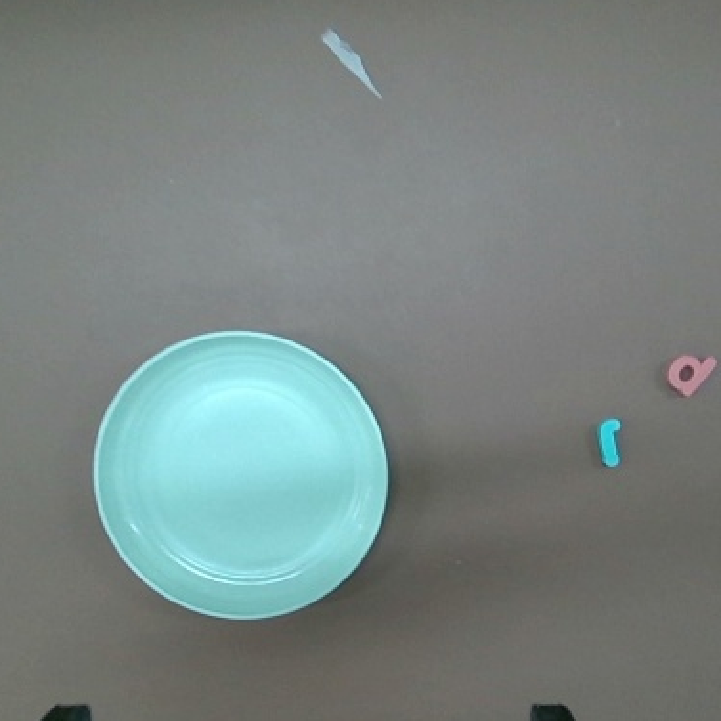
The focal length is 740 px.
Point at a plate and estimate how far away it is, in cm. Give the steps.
Location: (241, 459)
Edge pixels: (94, 475), (387, 475)
Size in pixels = 387 - 94 = 293 px
Physical size ≈ 19.6 cm
Distance from the camera = focal length × physical size / size in pixels = 740 × 19.6 / 293 = 49.5 cm
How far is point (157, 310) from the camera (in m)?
0.51
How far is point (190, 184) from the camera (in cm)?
49.8
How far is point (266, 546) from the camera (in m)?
0.52
